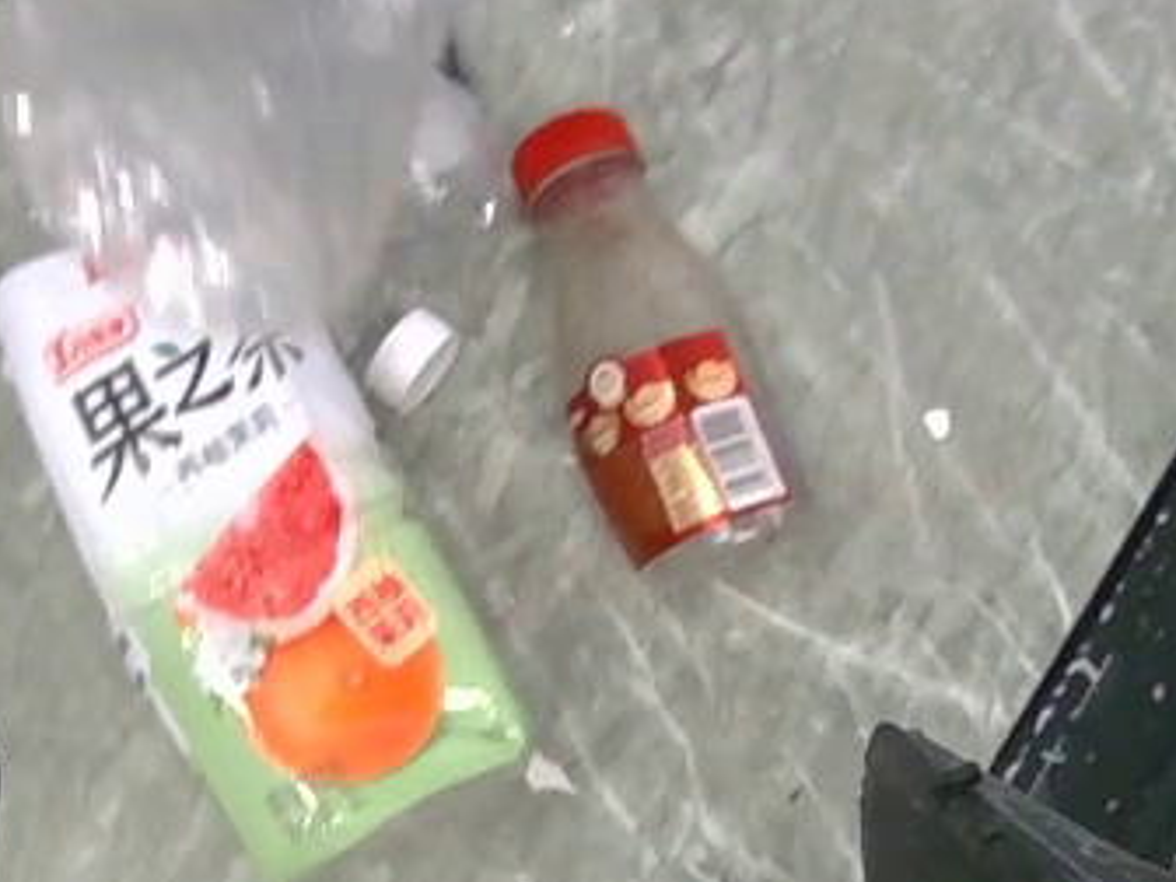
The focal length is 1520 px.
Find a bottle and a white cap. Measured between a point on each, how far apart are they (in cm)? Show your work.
Bottle: pixel (666, 421), depth ≈ 42.9 cm
White cap: pixel (418, 344), depth ≈ 44.8 cm
Difference across the image ≈ 7.5 cm
Depth difference = 44.8 - 42.9 = 1.9 cm
Total distance = √(difference across the image² + depth difference²) = √(7.5² + 1.9²) = 7.7 cm
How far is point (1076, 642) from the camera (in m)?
0.491
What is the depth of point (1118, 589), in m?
0.494
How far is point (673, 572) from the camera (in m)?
0.471
